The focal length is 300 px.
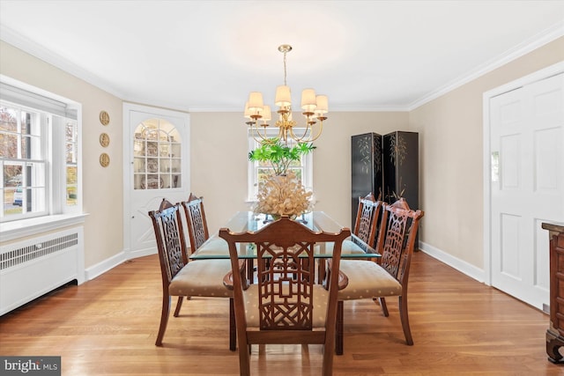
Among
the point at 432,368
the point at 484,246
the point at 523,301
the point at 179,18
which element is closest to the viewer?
the point at 432,368

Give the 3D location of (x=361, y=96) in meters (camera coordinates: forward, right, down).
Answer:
(4.53, 1.19, -1.36)

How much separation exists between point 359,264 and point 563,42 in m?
2.47

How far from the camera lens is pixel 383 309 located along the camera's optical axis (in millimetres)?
2598

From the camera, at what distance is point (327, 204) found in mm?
5176

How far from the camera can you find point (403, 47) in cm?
284

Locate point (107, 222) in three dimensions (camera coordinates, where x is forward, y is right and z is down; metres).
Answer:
(4.01, -2.30, 0.45)

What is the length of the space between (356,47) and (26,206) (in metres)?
3.60

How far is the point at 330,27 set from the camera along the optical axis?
2.45 metres

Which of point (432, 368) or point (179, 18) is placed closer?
point (432, 368)

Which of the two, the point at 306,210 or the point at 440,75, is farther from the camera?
the point at 440,75

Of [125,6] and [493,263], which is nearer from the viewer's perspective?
[125,6]

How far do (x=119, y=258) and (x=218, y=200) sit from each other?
1.68 m

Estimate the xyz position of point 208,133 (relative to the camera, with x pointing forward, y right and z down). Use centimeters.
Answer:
(512, -124, -92)

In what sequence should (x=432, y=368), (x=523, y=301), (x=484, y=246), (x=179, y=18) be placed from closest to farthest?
(x=432, y=368)
(x=179, y=18)
(x=523, y=301)
(x=484, y=246)

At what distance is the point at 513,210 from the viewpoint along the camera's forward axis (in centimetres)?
300

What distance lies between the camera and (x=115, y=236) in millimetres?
4191

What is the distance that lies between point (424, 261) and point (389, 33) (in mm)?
3047

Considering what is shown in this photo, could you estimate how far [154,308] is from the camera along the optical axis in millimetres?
2750

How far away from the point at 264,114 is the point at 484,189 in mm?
2551

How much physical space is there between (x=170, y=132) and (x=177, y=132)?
11 cm

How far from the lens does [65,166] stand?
338 centimetres

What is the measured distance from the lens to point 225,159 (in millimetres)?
5137
